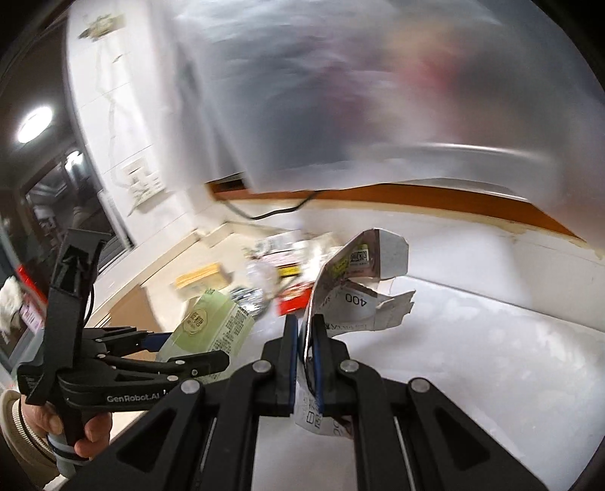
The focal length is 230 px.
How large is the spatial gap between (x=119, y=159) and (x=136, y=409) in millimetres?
801

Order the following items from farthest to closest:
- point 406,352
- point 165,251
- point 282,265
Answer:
point 165,251
point 282,265
point 406,352

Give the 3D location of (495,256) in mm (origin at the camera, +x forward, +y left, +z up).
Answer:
(204, -225, 3)

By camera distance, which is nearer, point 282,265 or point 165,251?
point 282,265

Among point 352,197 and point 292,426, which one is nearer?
point 292,426

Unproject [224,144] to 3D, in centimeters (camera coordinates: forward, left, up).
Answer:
(35.8, 14.1, 20.3)

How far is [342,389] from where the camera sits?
0.07 meters

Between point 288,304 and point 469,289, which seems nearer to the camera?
point 469,289

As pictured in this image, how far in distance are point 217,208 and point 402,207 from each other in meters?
0.59

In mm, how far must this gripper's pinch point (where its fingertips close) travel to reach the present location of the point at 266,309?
261

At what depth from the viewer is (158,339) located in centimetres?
19.2

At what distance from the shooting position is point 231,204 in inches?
24.21

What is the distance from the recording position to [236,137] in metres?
0.24

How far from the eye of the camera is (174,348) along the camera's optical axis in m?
0.17

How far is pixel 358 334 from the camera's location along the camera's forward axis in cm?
28.0

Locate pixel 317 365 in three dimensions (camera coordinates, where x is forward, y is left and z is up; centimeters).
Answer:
(8.2, -0.5, -4.1)

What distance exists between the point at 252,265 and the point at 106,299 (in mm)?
659

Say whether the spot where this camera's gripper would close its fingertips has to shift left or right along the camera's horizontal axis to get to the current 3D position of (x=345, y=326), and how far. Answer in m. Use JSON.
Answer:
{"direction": "right", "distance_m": 0.028}

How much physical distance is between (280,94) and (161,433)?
0.26 metres

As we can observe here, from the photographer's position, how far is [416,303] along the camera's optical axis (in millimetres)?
284

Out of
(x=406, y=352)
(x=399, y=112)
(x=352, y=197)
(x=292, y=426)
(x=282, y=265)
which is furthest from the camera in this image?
(x=282, y=265)

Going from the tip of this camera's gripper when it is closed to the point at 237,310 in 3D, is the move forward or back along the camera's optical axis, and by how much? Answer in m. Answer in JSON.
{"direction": "forward", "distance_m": 0.083}

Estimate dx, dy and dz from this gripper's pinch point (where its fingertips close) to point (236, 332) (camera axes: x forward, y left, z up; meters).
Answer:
(0.078, 0.065, -0.034)

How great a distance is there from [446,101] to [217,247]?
672mm

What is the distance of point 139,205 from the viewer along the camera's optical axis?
629 millimetres

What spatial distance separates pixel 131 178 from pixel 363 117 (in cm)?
75.1

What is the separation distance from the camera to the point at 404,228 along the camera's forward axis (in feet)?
0.94
